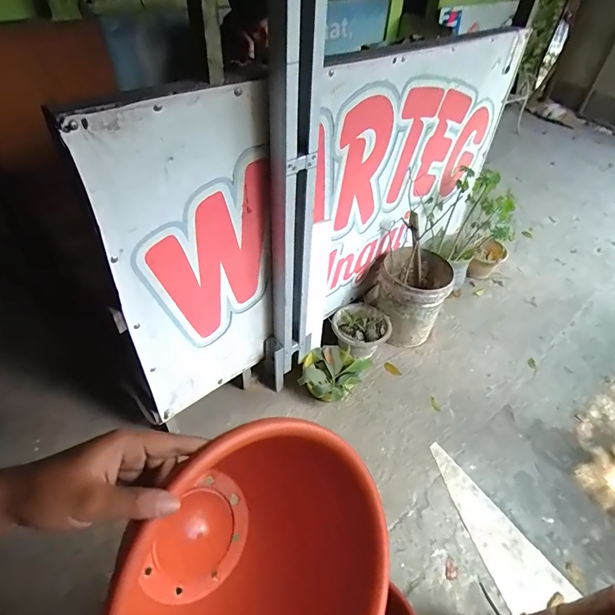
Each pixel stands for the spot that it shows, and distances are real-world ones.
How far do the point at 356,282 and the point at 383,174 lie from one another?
0.476m

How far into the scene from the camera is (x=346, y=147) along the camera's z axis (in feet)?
4.090

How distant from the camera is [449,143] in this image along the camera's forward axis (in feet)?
5.453

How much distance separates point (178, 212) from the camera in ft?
3.114

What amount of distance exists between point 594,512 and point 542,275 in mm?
1301

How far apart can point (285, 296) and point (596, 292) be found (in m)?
1.832

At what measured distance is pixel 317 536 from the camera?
25.90 inches

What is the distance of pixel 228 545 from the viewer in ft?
1.785

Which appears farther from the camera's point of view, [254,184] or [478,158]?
[478,158]

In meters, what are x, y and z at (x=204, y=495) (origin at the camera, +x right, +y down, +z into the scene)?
(-0.136, 0.249, 0.535)

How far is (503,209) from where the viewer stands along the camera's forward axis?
5.975 feet

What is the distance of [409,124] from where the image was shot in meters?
1.414

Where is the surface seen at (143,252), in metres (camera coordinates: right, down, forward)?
(-0.383, -0.128, 0.943)

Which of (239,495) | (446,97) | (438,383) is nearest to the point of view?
(239,495)

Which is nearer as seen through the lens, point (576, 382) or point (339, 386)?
point (339, 386)

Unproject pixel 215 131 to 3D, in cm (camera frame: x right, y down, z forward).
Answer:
(-20.4, -39.1, 89.5)

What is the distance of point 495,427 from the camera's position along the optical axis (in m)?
1.560

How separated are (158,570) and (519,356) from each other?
1.734m

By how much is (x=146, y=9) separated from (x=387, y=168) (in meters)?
1.173

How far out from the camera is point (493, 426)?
1.563m

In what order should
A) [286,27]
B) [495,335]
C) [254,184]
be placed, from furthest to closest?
[495,335], [254,184], [286,27]

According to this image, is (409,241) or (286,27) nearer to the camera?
(286,27)

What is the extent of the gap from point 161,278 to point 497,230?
1.538 metres
